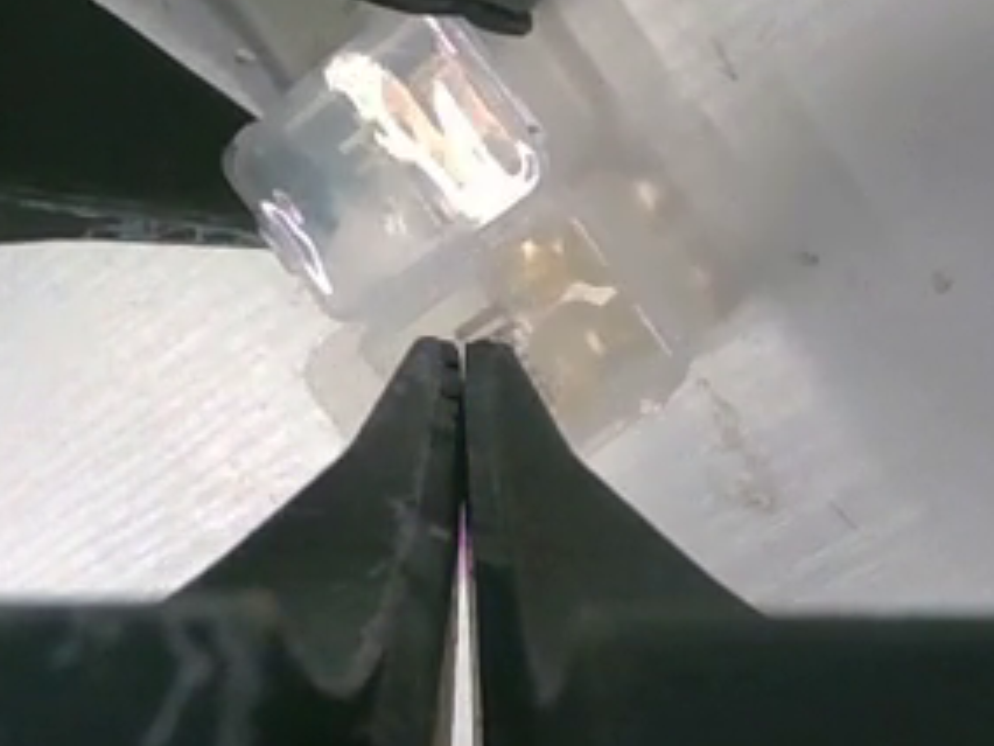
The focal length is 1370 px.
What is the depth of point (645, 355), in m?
0.179
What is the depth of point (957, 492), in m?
0.174
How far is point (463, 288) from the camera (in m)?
0.181
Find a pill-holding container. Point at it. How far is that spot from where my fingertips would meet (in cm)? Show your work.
Where the fingertips would meet: pixel (464, 368), depth: about 14.9 cm
Pill-holding container: pixel (453, 180), depth: about 16.9 cm
Ahead = object depth - fingertip depth = 16.9 - 14.9 = 2.0 cm
Right of the fingertips: about -0.2 cm
Down from the fingertips: about -2.1 cm
Straight-line distance = sqrt(ahead^2 + right^2 + down^2) = sqrt(2.0^2 + (-0.2)^2 + (-2.1)^2) = 2.9 cm
